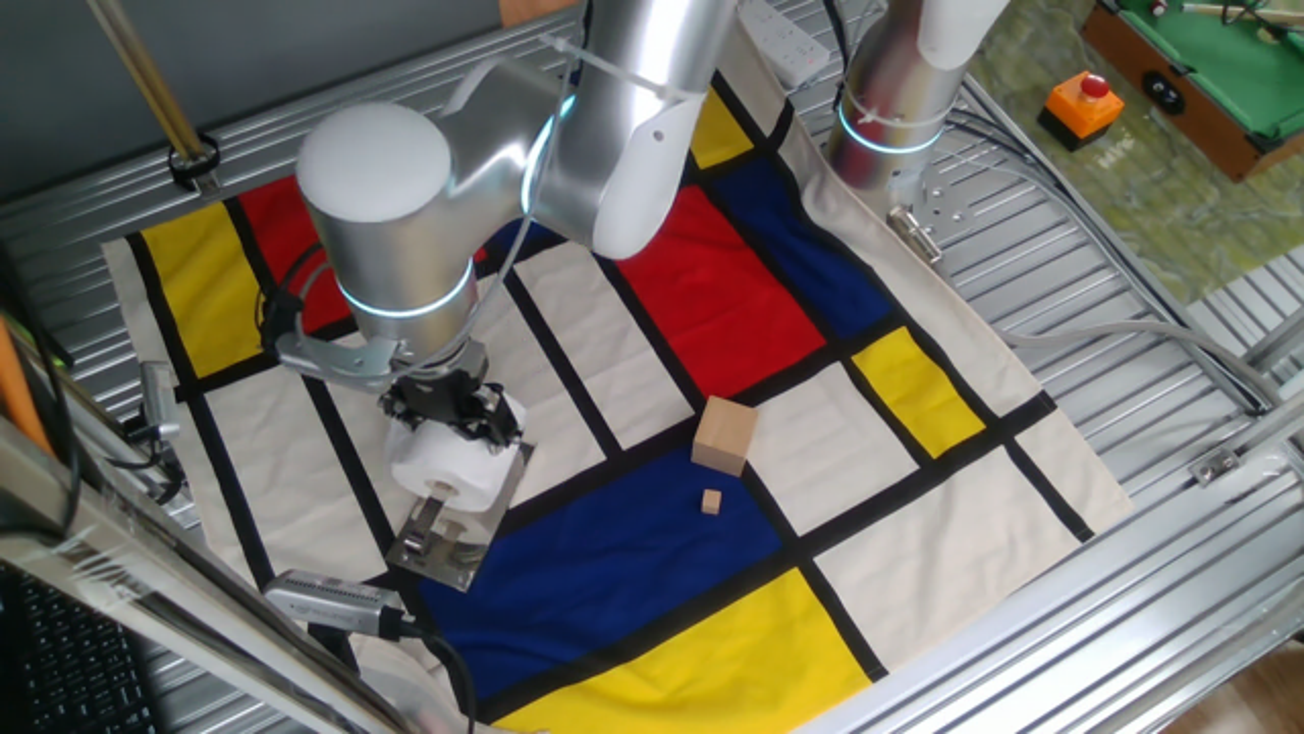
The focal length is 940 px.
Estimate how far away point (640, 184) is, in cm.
63.2
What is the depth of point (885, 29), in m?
0.97
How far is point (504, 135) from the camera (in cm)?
62.7
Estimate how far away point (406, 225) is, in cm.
59.8
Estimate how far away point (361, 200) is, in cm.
56.7
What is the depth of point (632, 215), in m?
0.64
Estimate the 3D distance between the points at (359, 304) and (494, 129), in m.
0.17
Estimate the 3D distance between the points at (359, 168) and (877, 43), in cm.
63.9
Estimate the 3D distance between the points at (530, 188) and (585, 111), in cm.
6.6
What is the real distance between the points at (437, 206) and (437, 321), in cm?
12.4
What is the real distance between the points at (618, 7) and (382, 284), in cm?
24.3
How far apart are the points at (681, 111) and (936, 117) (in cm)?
51.8
